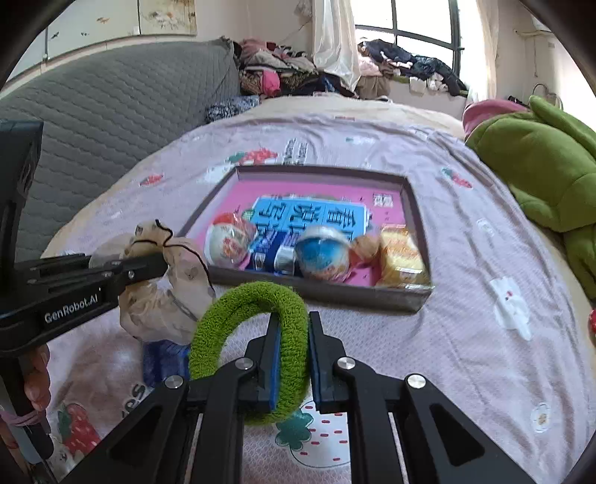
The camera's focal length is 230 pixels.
the point at column 187, row 346 observed depth:
15cm
the blue packet at column 164, row 357 depth estimate:
14cm
depth of the point at column 234, row 131:
63cm
